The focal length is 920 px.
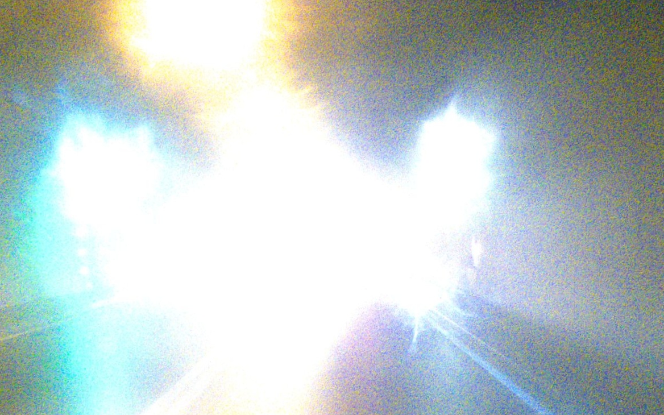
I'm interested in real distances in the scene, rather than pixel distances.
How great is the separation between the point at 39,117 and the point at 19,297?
3.76m

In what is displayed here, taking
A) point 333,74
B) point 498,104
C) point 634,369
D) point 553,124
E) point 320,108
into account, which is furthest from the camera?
point 320,108

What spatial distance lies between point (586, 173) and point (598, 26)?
2468mm

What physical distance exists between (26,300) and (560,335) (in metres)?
11.6

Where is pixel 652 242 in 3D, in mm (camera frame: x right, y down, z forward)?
(3789, 390, 10726)

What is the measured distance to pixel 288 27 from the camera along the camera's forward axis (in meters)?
16.0

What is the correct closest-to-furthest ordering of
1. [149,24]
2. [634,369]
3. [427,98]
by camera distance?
[634,369] → [149,24] → [427,98]

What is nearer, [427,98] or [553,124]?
[553,124]

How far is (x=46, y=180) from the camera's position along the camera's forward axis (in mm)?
21802

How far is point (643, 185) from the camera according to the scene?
10988 millimetres

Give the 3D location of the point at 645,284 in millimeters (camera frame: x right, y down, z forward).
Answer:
(3734, 875, 10809)

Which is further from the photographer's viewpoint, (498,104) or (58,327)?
(498,104)

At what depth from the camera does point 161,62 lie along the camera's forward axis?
18832 mm

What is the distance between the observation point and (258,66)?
19690mm

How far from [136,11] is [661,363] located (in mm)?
9408

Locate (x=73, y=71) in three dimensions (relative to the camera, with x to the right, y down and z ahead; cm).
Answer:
(-507, -255, 1831)

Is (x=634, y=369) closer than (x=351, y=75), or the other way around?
(x=634, y=369)

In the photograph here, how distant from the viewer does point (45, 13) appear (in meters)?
14.7

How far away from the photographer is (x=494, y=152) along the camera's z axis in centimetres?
2061

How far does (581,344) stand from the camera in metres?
12.1

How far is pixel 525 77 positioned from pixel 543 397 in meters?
7.93

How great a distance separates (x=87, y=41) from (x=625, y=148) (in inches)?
387

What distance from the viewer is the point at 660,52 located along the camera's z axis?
10.0m
